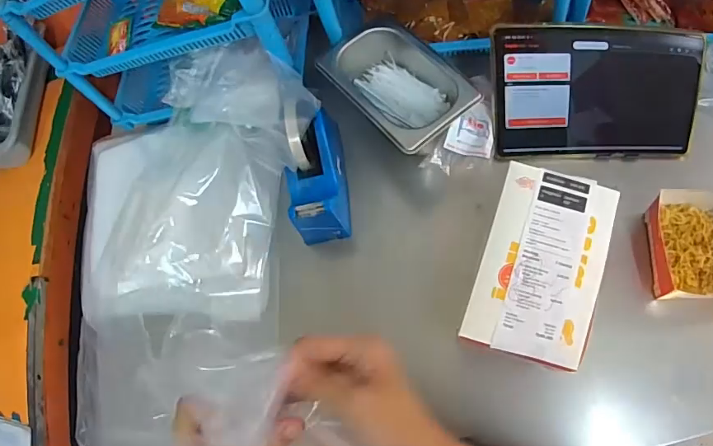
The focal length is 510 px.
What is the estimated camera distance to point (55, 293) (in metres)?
0.71

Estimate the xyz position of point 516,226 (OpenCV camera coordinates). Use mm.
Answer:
(140, 2, 431)

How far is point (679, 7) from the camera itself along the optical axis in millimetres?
591

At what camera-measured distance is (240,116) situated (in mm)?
585

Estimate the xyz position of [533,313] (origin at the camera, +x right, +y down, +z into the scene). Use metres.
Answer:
(0.148, 0.076, 0.404)

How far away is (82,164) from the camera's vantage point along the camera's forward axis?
0.80m

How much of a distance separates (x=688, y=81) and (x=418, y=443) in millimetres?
511

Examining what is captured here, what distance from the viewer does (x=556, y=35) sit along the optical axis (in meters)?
0.49

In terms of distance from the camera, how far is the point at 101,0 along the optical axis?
1.987ft

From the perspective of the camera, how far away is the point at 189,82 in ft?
2.07

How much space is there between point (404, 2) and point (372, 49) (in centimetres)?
9.6

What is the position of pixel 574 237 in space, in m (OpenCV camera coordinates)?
(0.190, 0.010, 0.416)

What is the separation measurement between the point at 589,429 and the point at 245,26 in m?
0.60

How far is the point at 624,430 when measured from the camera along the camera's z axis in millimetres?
487

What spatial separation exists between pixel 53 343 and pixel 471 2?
0.80 m

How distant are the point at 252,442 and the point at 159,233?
0.36 meters

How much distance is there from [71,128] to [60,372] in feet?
1.35

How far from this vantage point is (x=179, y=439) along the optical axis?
300mm
